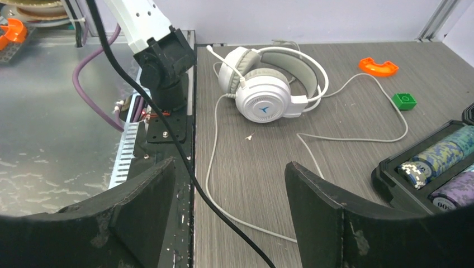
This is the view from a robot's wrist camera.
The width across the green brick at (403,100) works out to 4 cm.
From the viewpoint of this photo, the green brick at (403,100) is 49 cm away.
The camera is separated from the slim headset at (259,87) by 40 cm.
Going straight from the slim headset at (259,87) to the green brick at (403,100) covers 32 cm.
